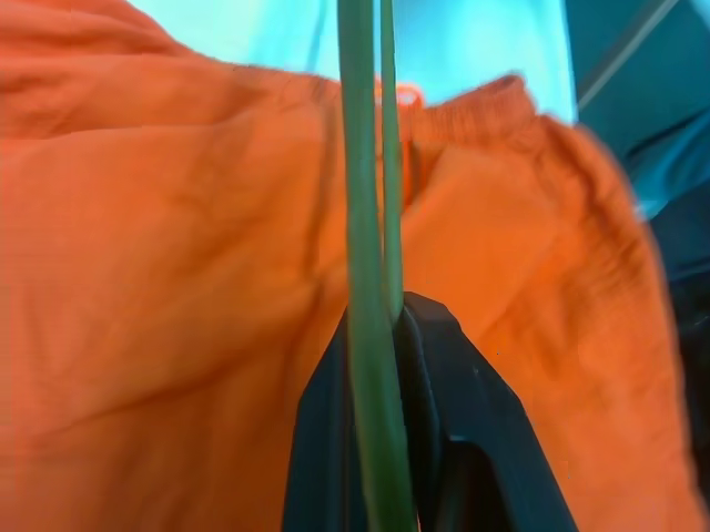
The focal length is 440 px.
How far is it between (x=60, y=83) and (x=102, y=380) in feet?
0.38

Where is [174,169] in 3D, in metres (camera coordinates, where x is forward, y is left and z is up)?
(0.162, 0.068, 0.037)

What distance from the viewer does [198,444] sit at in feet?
0.44

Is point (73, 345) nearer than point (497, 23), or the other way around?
point (73, 345)

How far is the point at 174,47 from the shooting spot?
0.18 metres

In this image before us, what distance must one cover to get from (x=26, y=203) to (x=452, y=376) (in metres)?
0.15

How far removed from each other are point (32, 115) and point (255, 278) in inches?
4.01

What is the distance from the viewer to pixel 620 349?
163 mm

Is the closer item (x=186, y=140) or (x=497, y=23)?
(x=186, y=140)

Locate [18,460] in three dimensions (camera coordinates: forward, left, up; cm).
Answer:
(11.9, 9.4, -5.3)

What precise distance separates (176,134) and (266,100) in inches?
1.59

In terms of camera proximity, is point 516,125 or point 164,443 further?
point 516,125

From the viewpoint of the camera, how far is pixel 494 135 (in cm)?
20.8

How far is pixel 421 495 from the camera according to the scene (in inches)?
2.56

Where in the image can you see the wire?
(364, 222)

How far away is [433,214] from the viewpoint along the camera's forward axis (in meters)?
0.17

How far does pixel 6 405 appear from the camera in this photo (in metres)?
0.12

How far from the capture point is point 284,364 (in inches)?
5.84
